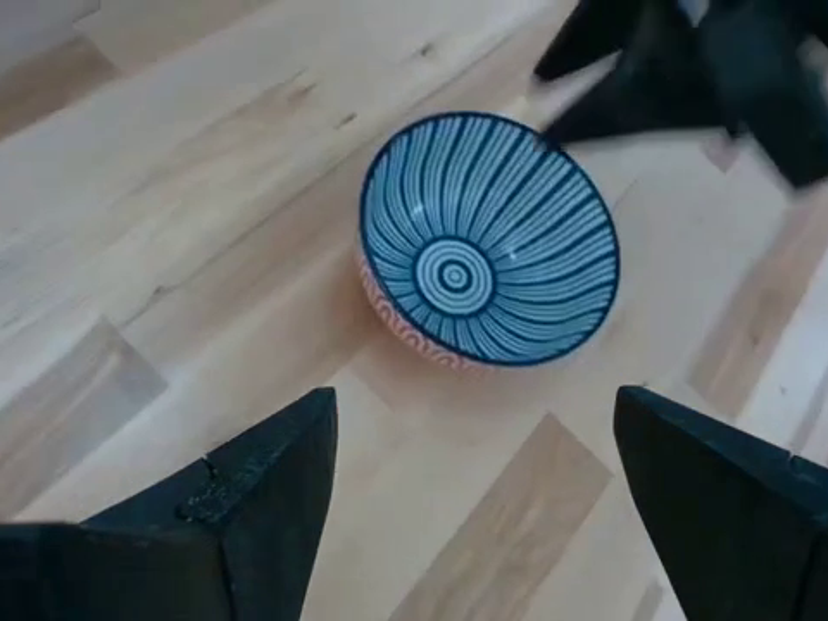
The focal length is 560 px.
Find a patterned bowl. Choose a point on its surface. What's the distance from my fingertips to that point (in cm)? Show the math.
Where the fingertips would meet: at (479, 413), depth: about 11.0 cm
Patterned bowl: at (489, 242), depth: about 29.5 cm
Forward = object depth - fingertip depth = 29.5 - 11.0 = 18.5 cm
Right of the fingertips: about 2.2 cm
Down from the fingertips: about -5.8 cm
Straight-line distance = sqrt(forward^2 + right^2 + down^2) = sqrt(18.5^2 + 2.2^2 + (-5.8)^2) = 19.5 cm
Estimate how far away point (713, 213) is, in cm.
37.5
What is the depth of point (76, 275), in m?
0.237
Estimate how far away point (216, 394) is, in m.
0.239
